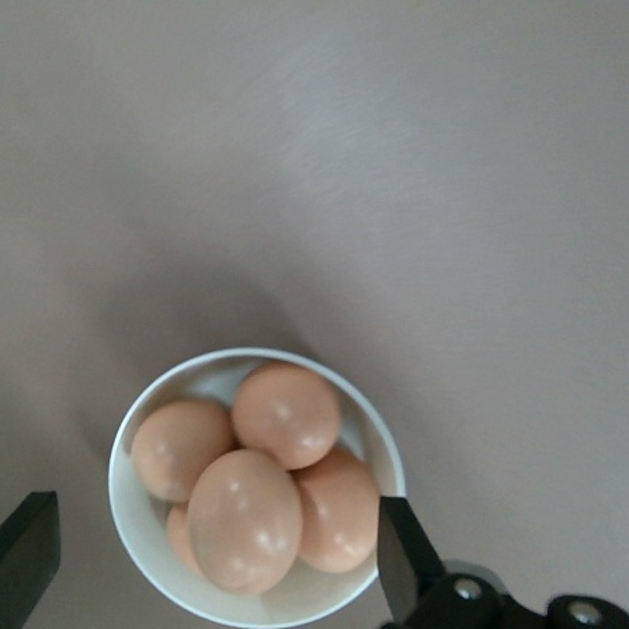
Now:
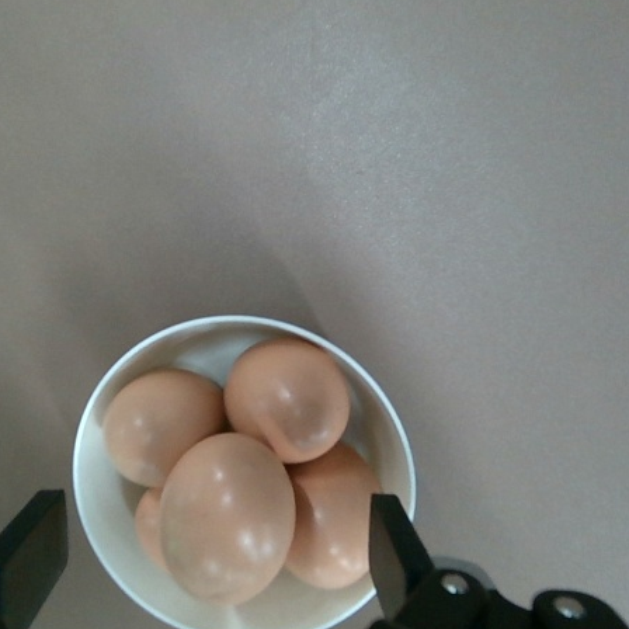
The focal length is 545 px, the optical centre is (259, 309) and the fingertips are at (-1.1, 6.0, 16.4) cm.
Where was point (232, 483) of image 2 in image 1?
[246, 492]
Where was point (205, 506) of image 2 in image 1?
[225, 513]
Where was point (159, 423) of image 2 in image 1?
[179, 447]
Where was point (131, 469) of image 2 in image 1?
[159, 489]
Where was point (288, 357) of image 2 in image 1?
[284, 379]
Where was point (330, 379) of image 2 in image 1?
[323, 395]
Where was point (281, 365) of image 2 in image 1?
[278, 387]
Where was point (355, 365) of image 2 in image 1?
[343, 382]
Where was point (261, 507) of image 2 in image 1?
[273, 509]
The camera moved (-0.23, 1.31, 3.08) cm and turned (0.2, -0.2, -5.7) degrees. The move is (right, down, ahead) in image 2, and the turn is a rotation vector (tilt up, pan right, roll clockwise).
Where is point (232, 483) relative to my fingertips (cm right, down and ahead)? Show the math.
Match in image 1: (246, 492)
Lens distortion: small
Without the rotation = (246, 492) rotated by (-0.2, 0.2, 5.7) degrees = (230, 492)
Shift in y = 492 - 483 = 9 px, too small to triangulate
Estimated depth: about 16.0 cm
Right of the camera = (x - centre x) * depth / focal length = (232 - 259) * 16.0 / 545 = -0.8 cm
Down from the camera = (y - centre y) * depth / focal length = (483 - 309) * 16.0 / 545 = 5.1 cm
From the fingertips = (right, down, depth) - fingertips = (-0.8, 5.1, 16.0) - (-1.1, 6.0, 16.4) = (0.3, -0.9, -0.4) cm
Between the fingers? yes
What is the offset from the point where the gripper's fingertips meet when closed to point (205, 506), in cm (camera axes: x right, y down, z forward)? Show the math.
Match in image 1: (225, 513)
Lens distortion: small
Without the rotation = (225, 513) rotated by (-0.2, 0.2, 5.7) degrees = (207, 511)
Shift in y = 511 - 506 = 5 px, too small to triangulate
Estimated depth: about 16.0 cm
Right of the camera = (x - centre x) * depth / focal length = (205 - 259) * 16.0 / 545 = -1.6 cm
Down from the camera = (y - centre y) * depth / focal length = (506 - 309) * 16.0 / 545 = 5.8 cm
From the fingertips = (right, down, depth) - fingertips = (-1.6, 5.8, 16.0) - (-1.1, 6.0, 16.4) = (-0.5, -0.2, -0.4) cm
Between the fingers? yes
